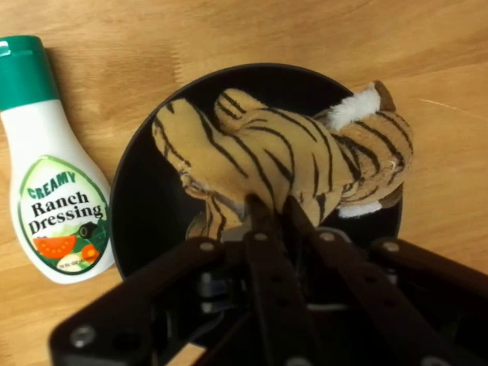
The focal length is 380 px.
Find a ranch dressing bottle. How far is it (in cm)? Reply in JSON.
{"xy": [43, 142], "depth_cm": 22.0}
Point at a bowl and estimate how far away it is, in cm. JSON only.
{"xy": [149, 214], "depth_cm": 24.5}
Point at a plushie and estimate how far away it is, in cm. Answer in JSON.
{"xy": [282, 142], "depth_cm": 17.1}
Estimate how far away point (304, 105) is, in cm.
22.5
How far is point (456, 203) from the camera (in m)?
0.306
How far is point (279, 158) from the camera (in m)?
0.167
